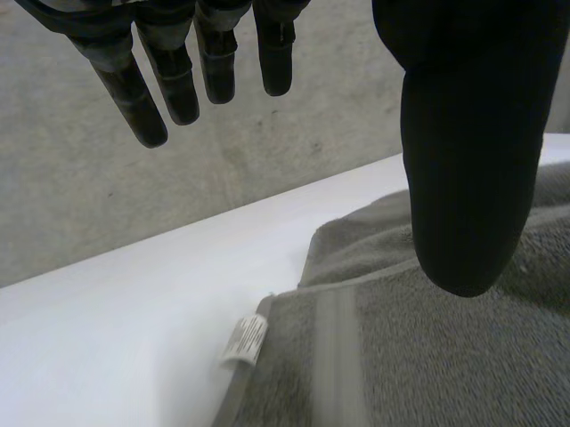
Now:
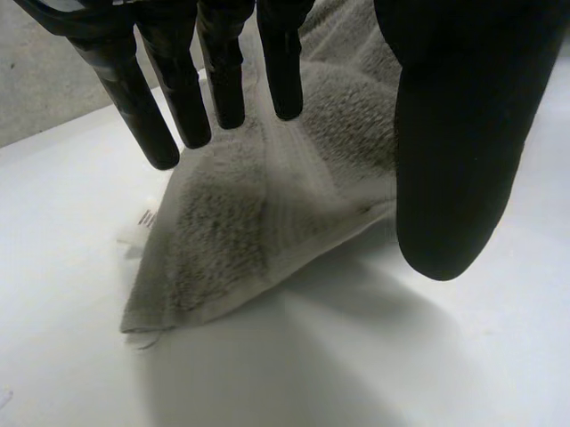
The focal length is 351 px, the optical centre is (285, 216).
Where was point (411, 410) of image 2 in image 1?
out of view
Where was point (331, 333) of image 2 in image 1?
out of view
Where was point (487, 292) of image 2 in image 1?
out of view
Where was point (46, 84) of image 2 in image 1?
[132, 208]
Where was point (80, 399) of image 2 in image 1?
out of view
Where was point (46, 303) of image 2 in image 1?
out of view
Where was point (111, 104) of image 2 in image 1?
[182, 227]
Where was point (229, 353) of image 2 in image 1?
out of view
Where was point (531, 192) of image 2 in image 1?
out of view
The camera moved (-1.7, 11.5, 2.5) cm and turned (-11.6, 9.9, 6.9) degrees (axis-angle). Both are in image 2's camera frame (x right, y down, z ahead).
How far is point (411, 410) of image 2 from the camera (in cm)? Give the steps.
In image 1: out of view, so can't triangulate
Depth by eye ≈ 18.2 cm
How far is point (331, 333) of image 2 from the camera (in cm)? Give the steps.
In image 1: out of view, so can't triangulate
Depth by eye ≈ 22.1 cm
